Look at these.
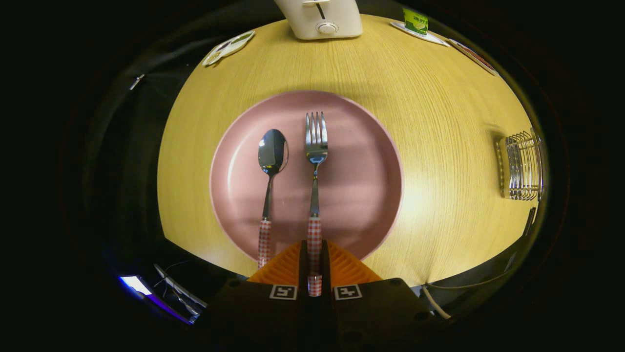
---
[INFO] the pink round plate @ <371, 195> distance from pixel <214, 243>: 0.242 m.
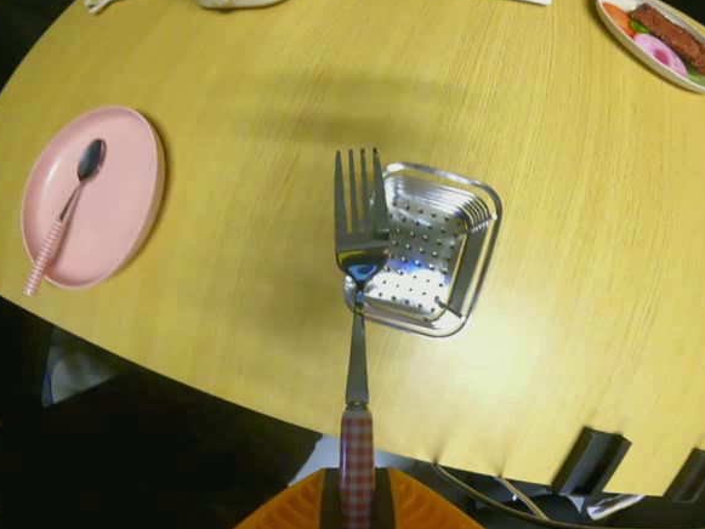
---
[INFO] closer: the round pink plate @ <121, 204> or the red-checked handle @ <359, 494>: The red-checked handle.
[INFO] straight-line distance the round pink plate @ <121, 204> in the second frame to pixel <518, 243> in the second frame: 0.378 m.
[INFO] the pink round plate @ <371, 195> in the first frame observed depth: 0.144 m.
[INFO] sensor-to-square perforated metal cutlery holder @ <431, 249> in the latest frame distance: 0.294 m.
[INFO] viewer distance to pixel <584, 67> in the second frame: 0.310 m.
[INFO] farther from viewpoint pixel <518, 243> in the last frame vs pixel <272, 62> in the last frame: Pixel <272, 62> in the last frame.
